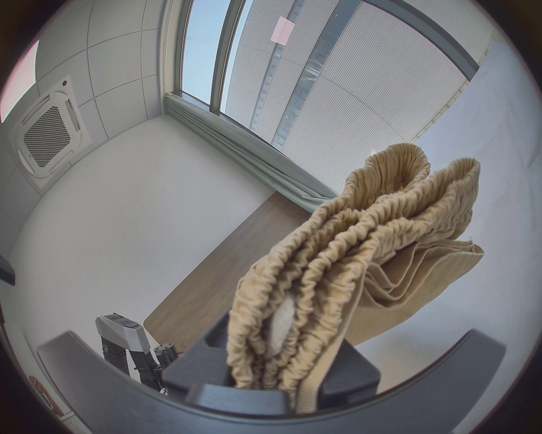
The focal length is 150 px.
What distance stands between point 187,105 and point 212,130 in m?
0.524

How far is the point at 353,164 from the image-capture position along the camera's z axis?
949 millimetres

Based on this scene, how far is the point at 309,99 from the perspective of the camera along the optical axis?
2.782 ft

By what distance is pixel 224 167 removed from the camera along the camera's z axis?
4.476ft

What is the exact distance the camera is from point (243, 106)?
1166 millimetres

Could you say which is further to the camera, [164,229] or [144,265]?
[164,229]

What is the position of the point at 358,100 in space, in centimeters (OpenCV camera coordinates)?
(56.1, -74.2, 68.1)

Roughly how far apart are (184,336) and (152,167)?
143.9cm

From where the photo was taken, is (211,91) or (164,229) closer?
(164,229)

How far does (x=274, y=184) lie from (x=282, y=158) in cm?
23.1

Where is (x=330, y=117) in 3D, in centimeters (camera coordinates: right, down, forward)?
(42.6, -70.2, 85.0)

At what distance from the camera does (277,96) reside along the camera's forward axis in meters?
0.950

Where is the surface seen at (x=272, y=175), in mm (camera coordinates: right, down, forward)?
(20, -357, 1212)

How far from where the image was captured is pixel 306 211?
52.31 inches

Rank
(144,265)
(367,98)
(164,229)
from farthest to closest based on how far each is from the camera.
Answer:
(164,229)
(144,265)
(367,98)

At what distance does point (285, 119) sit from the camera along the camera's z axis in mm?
1044

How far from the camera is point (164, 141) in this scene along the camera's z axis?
132.6cm

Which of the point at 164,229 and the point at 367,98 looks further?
the point at 164,229

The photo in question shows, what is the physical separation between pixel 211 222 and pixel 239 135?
31.16 inches

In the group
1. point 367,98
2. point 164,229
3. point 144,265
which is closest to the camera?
point 367,98

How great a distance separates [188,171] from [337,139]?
1.295 m

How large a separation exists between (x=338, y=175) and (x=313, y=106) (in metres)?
0.549

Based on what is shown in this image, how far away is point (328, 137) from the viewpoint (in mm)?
945
